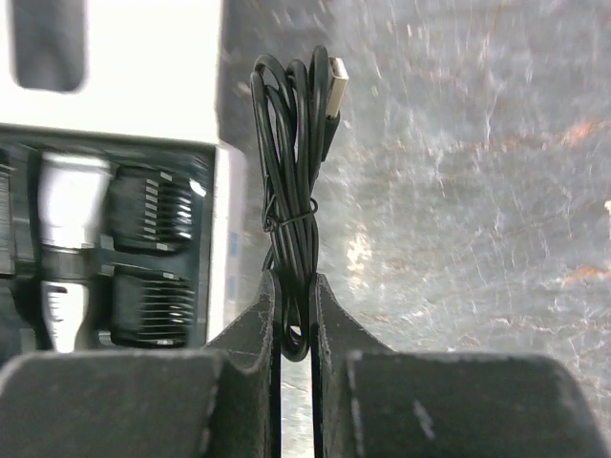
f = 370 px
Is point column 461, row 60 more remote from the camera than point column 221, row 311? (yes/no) Yes.
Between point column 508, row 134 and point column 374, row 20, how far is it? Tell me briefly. Roughly 12.0 cm in a straight line.
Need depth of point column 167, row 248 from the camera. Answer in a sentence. I'd say 22.2 cm.
